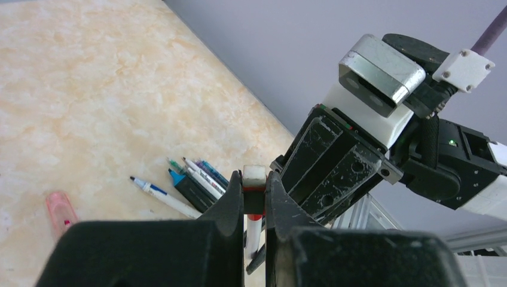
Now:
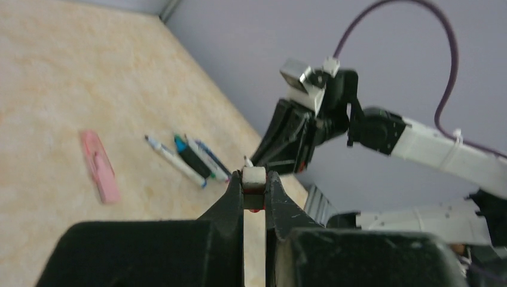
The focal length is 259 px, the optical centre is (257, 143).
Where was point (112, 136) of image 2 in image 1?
[88, 187]
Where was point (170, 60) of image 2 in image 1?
[166, 50]
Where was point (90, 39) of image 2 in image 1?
[58, 51]
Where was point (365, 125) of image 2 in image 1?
moved
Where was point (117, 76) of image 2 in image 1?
[94, 97]
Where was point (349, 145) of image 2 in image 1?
moved
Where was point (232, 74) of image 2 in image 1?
[248, 50]
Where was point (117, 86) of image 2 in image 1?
[95, 112]
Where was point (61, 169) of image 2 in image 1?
[23, 255]
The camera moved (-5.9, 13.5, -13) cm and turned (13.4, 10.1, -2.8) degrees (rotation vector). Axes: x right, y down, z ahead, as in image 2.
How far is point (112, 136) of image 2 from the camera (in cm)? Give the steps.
Match in image 1: (88, 187)
Lens distortion: small
Without the rotation = (88, 187) rotated by (-13.4, -10.1, 2.8) degrees = (-8, 254)
Parallax in x = -8 - 112 = -120 px
Pixels from centre = -8 - 257 = -265 px
Depth = (focal length * move right - pixels from centre * move ahead) / parallax = (259 * (-5.9) - (-265) * (-13)) / (-120) = (-1528.1 - 3445) / (-120) = -4973.1 / (-120) = 41.4 cm
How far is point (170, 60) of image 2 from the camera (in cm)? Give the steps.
Match in image 1: (166, 50)
Lens distortion: small
Without the rotation = (166, 50) rotated by (-13.4, -10.1, 2.8) degrees = (121, 104)
Parallax in x = 121 - 170 = -49 px
Pixels from centre = 121 - 257 = -136 px
Depth = (focal length * move right - pixels from centre * move ahead) / parallax = (259 * (-5.9) - (-136) * (-13)) / (-49) = (-1528.1 - 1768) / (-49) = -3296.1 / (-49) = 67.3 cm
